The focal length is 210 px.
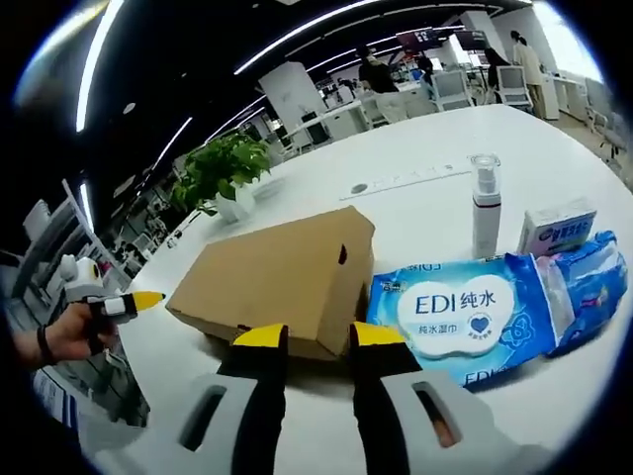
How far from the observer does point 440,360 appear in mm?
119

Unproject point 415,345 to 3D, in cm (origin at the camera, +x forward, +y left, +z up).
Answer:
(13.6, -7.9, -9.0)

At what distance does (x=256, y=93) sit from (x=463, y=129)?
19.978 feet

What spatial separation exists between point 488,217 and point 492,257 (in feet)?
0.129

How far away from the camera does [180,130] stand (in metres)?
4.171

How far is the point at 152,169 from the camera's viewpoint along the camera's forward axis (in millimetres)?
4661

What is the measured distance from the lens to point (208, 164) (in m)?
0.534

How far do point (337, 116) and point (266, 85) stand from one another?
3.283 meters

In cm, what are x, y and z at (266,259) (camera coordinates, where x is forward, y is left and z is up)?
(20.2, 5.1, -2.6)

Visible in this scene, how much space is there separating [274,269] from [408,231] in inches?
8.06

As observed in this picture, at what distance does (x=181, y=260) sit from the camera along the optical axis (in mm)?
711

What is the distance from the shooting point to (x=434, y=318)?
144mm

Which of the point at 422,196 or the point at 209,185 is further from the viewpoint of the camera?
the point at 209,185

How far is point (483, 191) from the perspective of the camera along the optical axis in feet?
0.458

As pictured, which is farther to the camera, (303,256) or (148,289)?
(148,289)

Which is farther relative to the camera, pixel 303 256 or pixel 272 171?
pixel 272 171

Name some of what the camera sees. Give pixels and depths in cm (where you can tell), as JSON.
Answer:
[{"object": "slim spray bottle", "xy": [484, 203], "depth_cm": 14.2}, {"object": "small tissue box", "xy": [559, 228]}]

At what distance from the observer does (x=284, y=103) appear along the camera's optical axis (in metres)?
4.681
